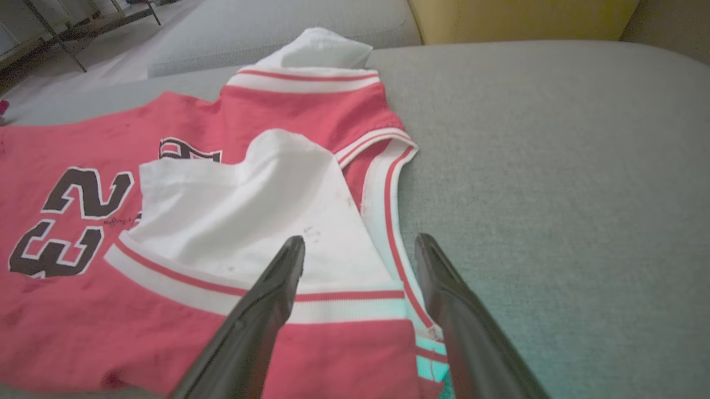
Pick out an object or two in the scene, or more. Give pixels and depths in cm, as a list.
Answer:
- white sleeve (234,216): 14.6 cm
- yellow cushion (522,19): 39.9 cm

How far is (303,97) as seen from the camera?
0.218m

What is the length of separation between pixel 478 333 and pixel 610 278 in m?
0.117

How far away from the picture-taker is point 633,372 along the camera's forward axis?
0.112 meters

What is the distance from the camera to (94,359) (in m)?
0.118

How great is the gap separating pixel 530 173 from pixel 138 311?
232 millimetres

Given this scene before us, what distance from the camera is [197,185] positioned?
0.156 meters

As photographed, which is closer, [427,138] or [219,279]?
[219,279]

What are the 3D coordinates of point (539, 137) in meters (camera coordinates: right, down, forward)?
(0.133, -0.061, 0.194)

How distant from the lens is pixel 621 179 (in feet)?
0.545

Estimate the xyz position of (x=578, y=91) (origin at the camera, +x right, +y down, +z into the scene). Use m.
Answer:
(0.192, -0.113, 0.228)

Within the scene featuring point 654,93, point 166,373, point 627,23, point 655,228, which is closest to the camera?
point 166,373

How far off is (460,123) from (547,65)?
0.144 m

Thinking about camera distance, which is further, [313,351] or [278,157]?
[278,157]

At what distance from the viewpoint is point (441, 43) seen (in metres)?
0.469

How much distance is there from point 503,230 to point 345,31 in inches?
19.08

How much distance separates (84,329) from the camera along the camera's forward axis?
0.409 feet

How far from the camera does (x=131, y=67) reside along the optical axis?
1.462 meters
